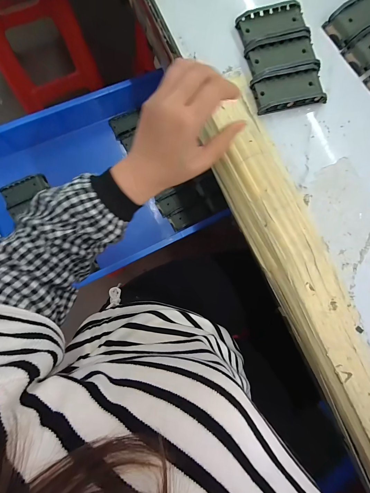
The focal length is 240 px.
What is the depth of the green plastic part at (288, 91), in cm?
30.6
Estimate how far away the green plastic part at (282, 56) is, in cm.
30.9
